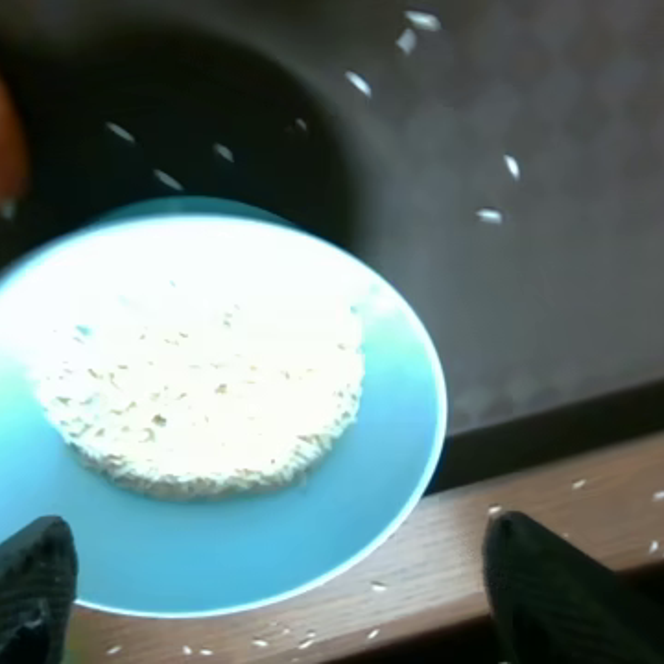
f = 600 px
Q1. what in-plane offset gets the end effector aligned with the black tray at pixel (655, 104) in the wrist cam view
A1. 10.4 centimeters right; 5.7 centimeters up.

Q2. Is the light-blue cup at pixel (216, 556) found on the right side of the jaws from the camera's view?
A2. No.

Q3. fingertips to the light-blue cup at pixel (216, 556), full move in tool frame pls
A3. 1.9 centimeters left; 6.7 centimeters down; 6.1 centimeters forward.

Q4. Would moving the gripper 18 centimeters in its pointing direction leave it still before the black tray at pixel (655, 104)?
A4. No.

